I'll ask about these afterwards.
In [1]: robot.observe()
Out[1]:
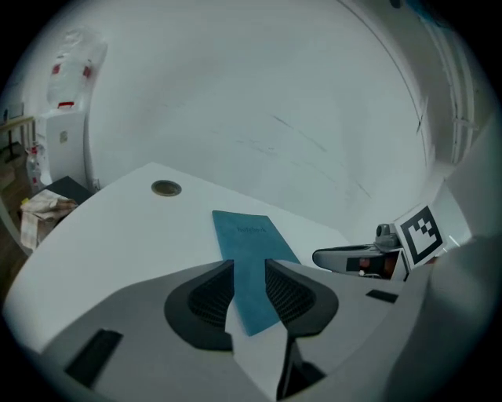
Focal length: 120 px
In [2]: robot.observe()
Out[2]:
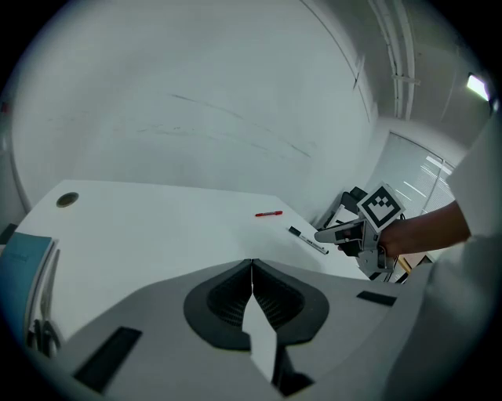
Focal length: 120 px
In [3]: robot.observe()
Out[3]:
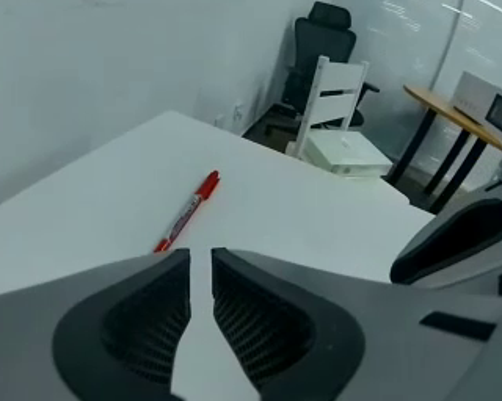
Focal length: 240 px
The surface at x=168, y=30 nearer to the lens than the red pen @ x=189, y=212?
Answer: no
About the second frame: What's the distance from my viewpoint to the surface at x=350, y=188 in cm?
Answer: 187.5 cm
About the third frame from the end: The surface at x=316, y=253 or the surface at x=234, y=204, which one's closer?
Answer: the surface at x=316, y=253
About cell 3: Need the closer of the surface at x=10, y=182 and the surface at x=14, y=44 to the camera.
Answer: the surface at x=14, y=44
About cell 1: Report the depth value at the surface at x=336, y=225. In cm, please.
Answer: 82.8 cm
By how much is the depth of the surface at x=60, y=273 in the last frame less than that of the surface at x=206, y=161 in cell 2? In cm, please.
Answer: 39.4 cm
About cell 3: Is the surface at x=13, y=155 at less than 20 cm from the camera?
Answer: no
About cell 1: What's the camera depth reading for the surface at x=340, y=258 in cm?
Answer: 13.2 cm
